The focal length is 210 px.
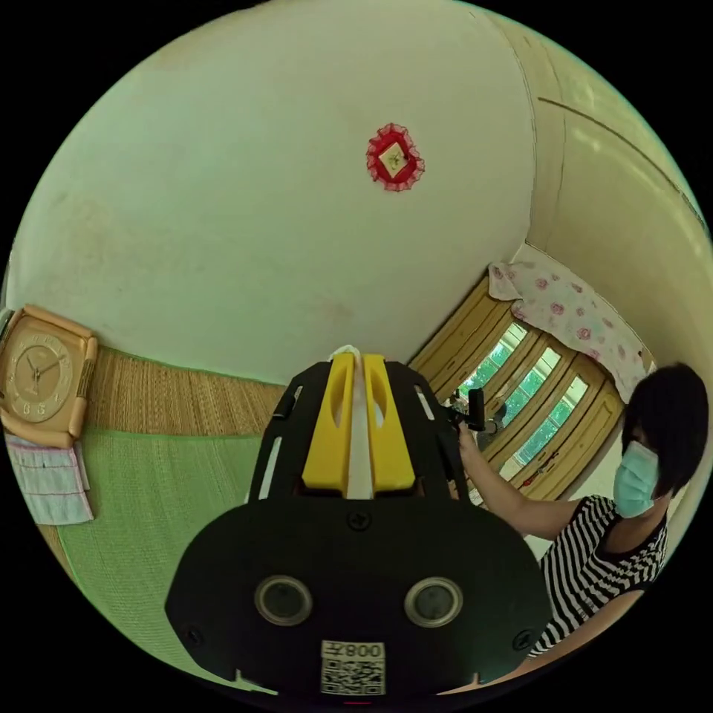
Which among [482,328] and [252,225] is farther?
[482,328]

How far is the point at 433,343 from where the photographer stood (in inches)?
88.24

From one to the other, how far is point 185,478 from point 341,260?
3.584ft

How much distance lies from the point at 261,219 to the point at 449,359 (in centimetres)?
204.7

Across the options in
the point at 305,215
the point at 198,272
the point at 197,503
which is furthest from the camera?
the point at 305,215

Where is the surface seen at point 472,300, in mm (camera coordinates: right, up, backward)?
(1303, 697, -2129)

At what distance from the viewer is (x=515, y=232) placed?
1.837 meters

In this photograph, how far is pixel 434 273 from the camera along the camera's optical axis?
58.26 inches

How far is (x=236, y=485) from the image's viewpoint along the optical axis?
56.6 cm

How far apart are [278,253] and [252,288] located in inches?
7.13

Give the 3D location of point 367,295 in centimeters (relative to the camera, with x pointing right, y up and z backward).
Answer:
(5.3, 40.1, -123.1)

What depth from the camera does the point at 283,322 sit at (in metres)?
0.999

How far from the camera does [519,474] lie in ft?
4.886

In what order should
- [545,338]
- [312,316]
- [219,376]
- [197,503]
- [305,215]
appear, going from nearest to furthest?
[197,503] → [305,215] → [219,376] → [312,316] → [545,338]

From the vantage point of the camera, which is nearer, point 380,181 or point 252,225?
point 252,225

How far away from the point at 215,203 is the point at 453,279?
1812mm

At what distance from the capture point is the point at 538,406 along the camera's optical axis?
1.579 meters

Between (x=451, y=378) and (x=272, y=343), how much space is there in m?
1.756

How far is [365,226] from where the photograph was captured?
905 millimetres

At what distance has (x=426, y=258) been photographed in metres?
1.316

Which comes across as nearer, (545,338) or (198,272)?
(198,272)

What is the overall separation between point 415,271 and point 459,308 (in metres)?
1.118

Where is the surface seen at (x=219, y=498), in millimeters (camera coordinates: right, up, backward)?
(-432, -425, -482)
